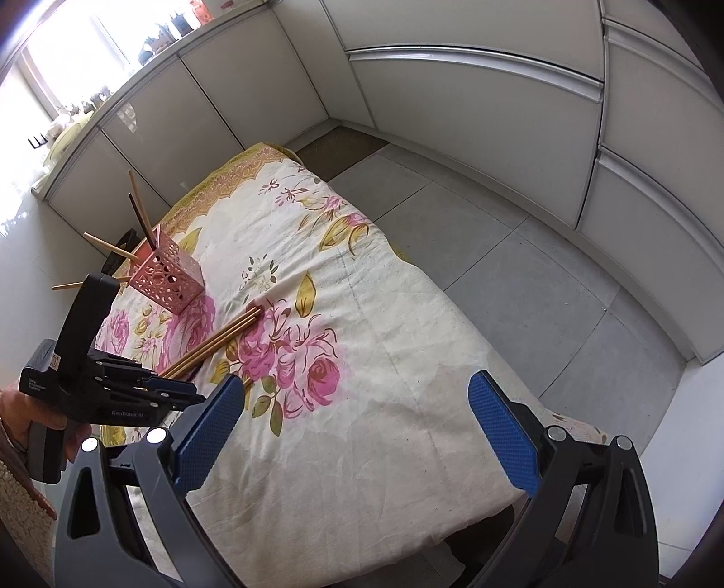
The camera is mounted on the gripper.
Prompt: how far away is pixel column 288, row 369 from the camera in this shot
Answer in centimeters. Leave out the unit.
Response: 24.7

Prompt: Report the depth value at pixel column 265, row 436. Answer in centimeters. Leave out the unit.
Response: 21.9

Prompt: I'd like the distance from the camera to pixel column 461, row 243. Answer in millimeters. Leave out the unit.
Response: 628

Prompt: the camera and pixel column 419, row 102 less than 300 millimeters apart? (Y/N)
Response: N

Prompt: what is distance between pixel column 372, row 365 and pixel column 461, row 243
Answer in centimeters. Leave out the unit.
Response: 50.9

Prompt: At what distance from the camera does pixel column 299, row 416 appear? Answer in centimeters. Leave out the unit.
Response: 21.8

